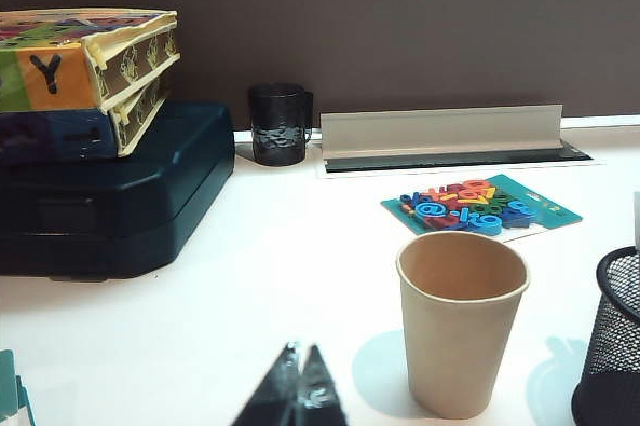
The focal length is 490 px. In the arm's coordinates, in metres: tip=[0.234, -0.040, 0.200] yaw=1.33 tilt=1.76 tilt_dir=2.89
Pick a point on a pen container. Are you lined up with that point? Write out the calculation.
Pen container: pixel (630, 385)
Spot straight below the gripper: below the image
Offset right in the image: about 0.147 m
Offset up in the image: about 0.126 m
Image right, in the arm's axes = (cos(yaw), sin(yaw)) = (cos(1.33), sin(1.33)) = (0.238, 0.971)
Image up, in the arm's axes = (-sin(yaw), cos(yaw)) = (-0.971, 0.238)
Move = offset right * image right + offset up * image up = 0.147 * (0.238, 0.971) + 0.126 * (-0.971, 0.238) = (-0.087, 0.173) m
Target = tip + move = (0.234, -0.040) + (-0.087, 0.173) = (0.147, 0.133) m
Length of the move = sqrt((-0.087)^2 + 0.173^2) = 0.194 m
Lined up (within 0.02 m)? 0.194 >= 0.02, so no
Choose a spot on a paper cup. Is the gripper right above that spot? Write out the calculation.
Paper cup: pixel (464, 280)
Spot straight below the gripper: below the image
Offset right in the image: about 0.080 m
Offset up in the image: about 0.205 m
Image right, in the arm's axes = (cos(yaw), sin(yaw)) = (cos(1.33), sin(1.33)) = (0.238, 0.971)
Image up, in the arm's axes = (-sin(yaw), cos(yaw)) = (-0.971, 0.238)
Move = offset right * image right + offset up * image up = 0.080 * (0.238, 0.971) + 0.205 * (-0.971, 0.238) = (-0.180, 0.126) m
Target = tip + move = (0.234, -0.040) + (-0.180, 0.126) = (0.054, 0.086) m
Length of the move = sqrt((-0.180)^2 + 0.126^2) = 0.220 m
Lined up (within 0.02 m)? 0.220 >= 0.02, so no
